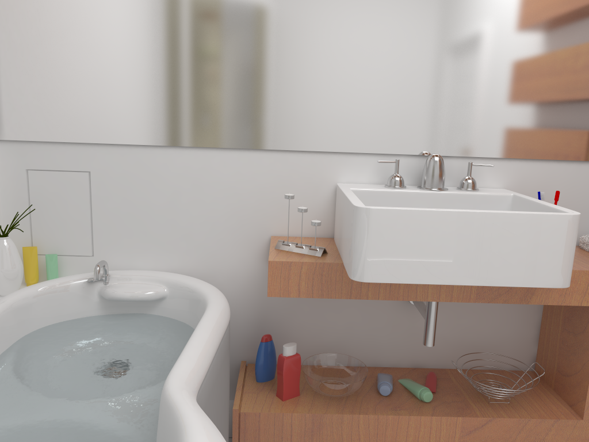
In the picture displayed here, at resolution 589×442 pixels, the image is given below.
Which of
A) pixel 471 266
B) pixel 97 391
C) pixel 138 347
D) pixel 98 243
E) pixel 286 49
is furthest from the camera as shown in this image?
pixel 98 243

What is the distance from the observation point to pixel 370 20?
1.84 meters

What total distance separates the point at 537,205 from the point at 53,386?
1548 millimetres

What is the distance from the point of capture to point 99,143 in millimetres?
1902

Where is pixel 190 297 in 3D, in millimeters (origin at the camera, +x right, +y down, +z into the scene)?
(-368, 270, 1810)

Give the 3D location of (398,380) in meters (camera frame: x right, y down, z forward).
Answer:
(0.41, 0.62, 2.00)

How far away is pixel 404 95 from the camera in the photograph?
1.89 m

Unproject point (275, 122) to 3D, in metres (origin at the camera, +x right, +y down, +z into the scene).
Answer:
(-0.07, -0.37, 1.90)

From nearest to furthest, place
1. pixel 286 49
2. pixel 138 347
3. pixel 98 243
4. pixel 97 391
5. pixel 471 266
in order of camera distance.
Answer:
pixel 97 391
pixel 471 266
pixel 138 347
pixel 286 49
pixel 98 243

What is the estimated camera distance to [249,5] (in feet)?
5.96

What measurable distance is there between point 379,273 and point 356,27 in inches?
36.6

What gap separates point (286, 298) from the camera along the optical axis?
2044 millimetres

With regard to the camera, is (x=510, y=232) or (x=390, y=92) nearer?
(x=510, y=232)

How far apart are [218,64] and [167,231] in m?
0.66

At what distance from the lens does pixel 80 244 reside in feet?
6.52

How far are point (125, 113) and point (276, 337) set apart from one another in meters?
1.05

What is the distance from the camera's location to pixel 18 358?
1.50 m

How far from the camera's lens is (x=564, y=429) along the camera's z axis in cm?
178

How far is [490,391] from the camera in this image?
1812 millimetres

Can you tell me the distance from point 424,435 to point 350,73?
4.31ft

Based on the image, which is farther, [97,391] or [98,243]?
[98,243]

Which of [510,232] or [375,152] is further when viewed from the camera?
[375,152]

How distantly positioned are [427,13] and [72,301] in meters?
1.64
